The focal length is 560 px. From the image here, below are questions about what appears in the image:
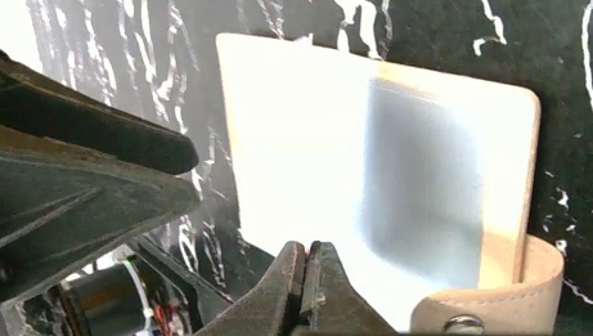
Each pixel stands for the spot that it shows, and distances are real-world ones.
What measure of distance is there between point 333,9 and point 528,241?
10.3 cm

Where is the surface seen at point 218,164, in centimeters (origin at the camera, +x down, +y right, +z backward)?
(-0.2, -4.3, -31.4)

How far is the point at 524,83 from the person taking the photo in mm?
140

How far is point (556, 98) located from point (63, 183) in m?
0.158

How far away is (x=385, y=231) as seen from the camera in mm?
200

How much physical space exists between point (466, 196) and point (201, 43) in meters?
0.180

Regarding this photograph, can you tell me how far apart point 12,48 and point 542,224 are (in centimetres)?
67.5

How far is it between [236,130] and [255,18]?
0.057m

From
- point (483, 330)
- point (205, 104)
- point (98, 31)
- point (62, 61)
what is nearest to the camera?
point (483, 330)

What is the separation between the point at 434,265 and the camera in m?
0.179

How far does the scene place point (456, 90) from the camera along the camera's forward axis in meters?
0.153

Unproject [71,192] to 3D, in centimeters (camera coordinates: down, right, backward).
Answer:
(0.9, -7.7, -19.8)

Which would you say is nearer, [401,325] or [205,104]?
[401,325]

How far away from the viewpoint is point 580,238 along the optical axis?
0.136 metres

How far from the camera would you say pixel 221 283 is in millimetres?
359

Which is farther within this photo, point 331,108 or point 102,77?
point 102,77

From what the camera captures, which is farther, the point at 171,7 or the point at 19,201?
the point at 171,7

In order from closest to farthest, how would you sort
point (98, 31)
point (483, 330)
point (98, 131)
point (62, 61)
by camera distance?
point (483, 330) < point (98, 131) < point (98, 31) < point (62, 61)

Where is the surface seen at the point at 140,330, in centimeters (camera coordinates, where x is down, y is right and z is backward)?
(14.0, -13.3, -48.4)

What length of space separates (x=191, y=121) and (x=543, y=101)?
0.760ft

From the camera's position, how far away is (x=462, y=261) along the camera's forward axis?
0.167 m

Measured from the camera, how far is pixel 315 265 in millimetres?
120

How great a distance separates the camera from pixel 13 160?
18.3cm
